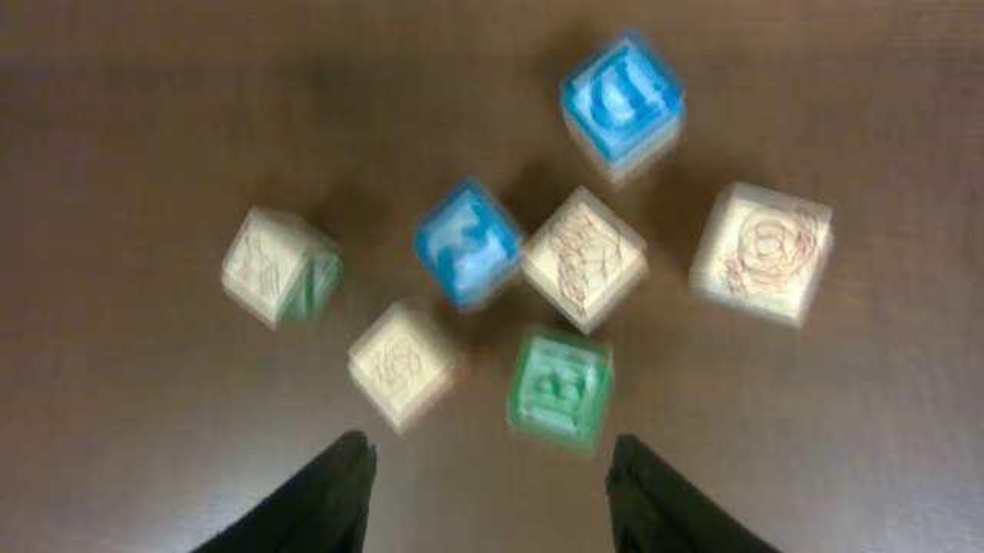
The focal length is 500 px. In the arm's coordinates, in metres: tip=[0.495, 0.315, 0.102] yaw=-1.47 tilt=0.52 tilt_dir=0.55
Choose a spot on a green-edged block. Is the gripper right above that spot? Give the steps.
Green-edged block: at (561, 386)
Spot straight below the gripper: (544, 386)
Gap right in the picture ≈ 0.006 m
Gap up in the picture ≈ 0.000 m
Picture right, in the arm's axes = (cos(yaw), sin(yaw)) = (cos(-1.47), sin(-1.47)) = (0.101, -0.995)
Picture up, in the arm's axes = (-sin(yaw), cos(yaw)) = (0.995, 0.101)
Move = gap right · picture right + gap up · picture up = 0.006 · (0.101, -0.995) + 0.000 · (0.995, 0.101) = (0.001, -0.006) m
Target = tip + move = (0.495, 0.315) + (0.001, -0.006) = (0.496, 0.309) m
Length of the move = √(0.001² + (-0.006)²) = 0.006 m
Lined up (within 0.02 m)? 0.006 < 0.02, so yes
